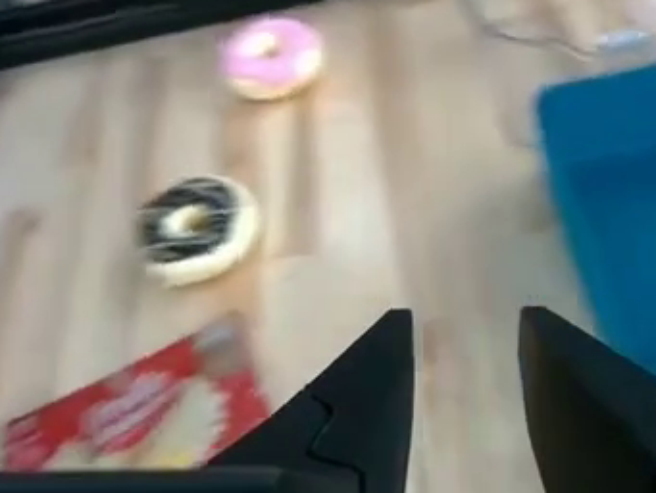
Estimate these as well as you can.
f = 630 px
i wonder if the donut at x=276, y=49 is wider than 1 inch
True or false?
True
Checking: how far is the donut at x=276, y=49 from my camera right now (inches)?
Approximately 20.6 inches
